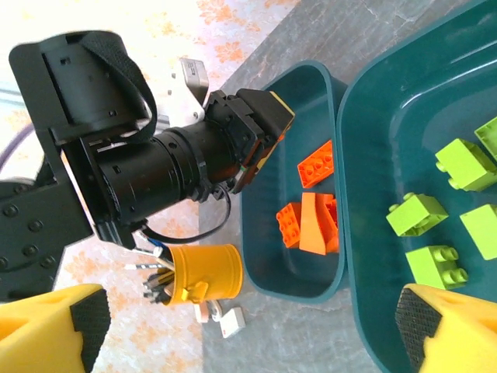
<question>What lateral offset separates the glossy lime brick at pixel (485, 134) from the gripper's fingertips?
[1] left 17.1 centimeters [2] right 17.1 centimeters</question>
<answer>[2] right 17.1 centimeters</answer>
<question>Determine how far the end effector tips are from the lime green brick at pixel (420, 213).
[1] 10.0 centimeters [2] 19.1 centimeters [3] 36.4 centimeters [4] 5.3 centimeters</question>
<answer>[2] 19.1 centimeters</answer>
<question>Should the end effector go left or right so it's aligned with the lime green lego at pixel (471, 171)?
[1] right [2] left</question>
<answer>[1] right</answer>
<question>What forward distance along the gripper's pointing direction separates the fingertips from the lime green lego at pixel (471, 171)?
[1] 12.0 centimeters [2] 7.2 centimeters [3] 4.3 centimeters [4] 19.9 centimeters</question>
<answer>[1] 12.0 centimeters</answer>
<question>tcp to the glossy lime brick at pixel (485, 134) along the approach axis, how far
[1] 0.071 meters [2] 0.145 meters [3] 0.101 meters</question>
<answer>[2] 0.145 meters</answer>
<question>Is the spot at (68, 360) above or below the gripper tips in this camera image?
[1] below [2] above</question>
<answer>[1] below</answer>
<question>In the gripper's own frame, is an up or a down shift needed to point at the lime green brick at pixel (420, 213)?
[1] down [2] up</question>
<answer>[1] down</answer>
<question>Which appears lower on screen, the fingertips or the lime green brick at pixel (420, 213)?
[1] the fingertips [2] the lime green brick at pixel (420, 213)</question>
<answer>[1] the fingertips</answer>
